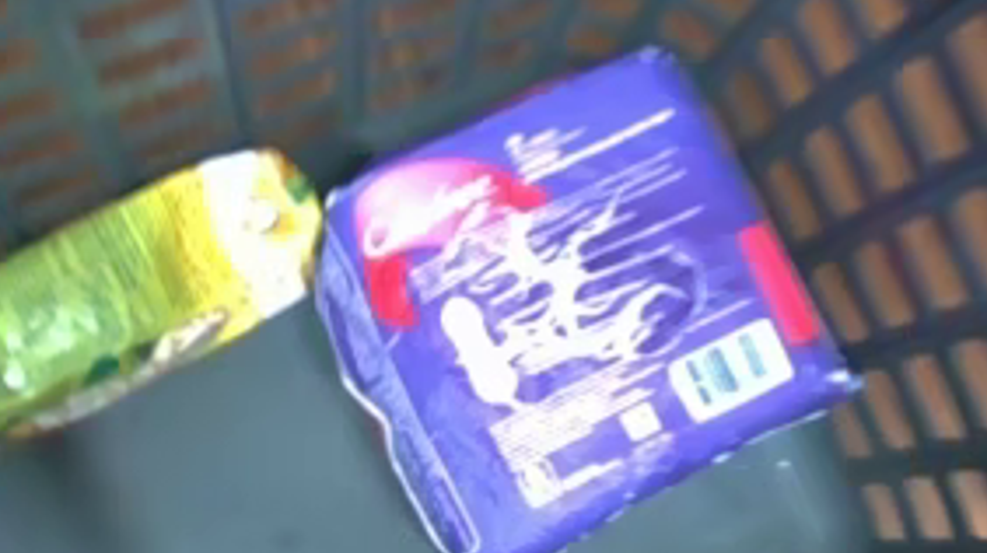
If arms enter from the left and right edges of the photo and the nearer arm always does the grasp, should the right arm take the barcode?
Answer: Yes.
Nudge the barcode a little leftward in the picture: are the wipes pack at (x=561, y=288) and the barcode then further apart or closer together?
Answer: Closer together.
